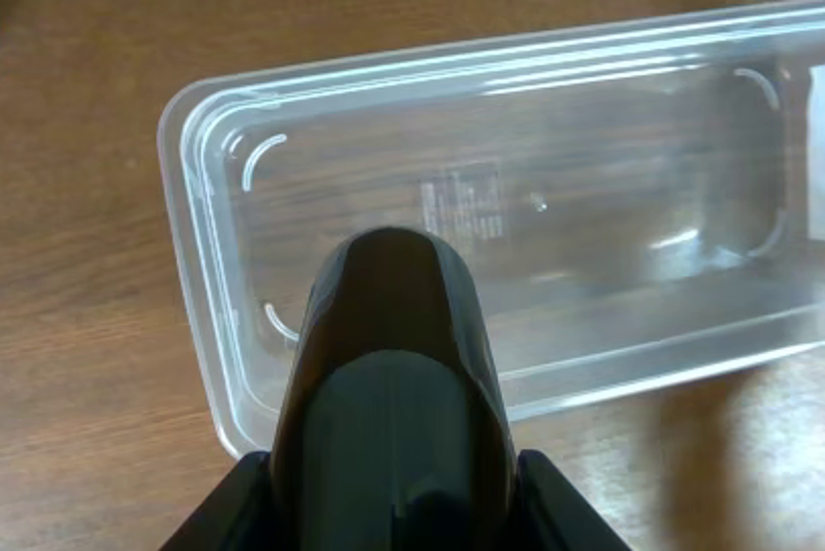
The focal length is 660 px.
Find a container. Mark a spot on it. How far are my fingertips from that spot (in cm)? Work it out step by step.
Where the fingertips would meet: at (396, 487), depth ≈ 9.5 cm
Container: at (659, 169), depth ≈ 34.5 cm
Forward = object depth − fingertip depth = 34.5 − 9.5 = 25.0 cm
Right of the fingertips ≈ 13.5 cm
Down from the fingertips ≈ -7.8 cm
Straight-line distance = √(forward² + right² + down²) = √(25.0² + 13.5² + (-7.8)²) = 29.5 cm
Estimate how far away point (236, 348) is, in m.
0.236
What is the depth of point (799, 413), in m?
0.380
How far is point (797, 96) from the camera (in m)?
0.346
